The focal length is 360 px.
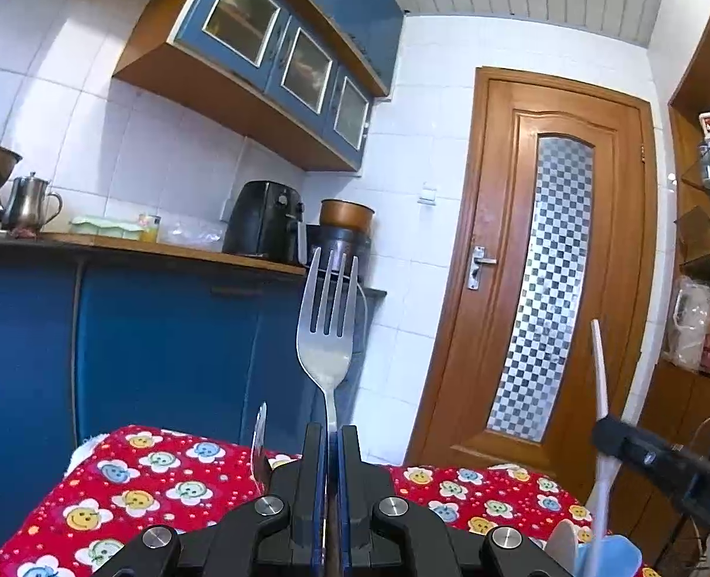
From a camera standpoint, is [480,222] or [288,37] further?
[480,222]

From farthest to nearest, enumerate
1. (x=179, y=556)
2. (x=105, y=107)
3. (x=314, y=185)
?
(x=314, y=185), (x=105, y=107), (x=179, y=556)

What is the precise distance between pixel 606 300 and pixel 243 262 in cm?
131.6

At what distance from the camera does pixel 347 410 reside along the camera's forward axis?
152.0 cm

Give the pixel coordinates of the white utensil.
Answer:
(601,373)

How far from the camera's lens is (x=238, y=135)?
1.311 metres

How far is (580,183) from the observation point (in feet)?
4.163

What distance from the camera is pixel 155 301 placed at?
1.907ft

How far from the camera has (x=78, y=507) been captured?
17.7 centimetres

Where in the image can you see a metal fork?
(330, 326)

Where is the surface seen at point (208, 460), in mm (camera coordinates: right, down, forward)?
(-150, 172, 318)

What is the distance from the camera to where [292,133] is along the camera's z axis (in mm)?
1277

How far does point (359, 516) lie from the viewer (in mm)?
70

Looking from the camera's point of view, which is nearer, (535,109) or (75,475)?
(75,475)

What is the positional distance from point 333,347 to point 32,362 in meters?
0.520

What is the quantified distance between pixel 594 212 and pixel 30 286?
1711 mm

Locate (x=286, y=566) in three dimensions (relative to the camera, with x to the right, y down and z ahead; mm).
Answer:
(-14, 57, 58)

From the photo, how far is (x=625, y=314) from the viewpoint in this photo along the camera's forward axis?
114.8 centimetres

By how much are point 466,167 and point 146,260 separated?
4.346 feet
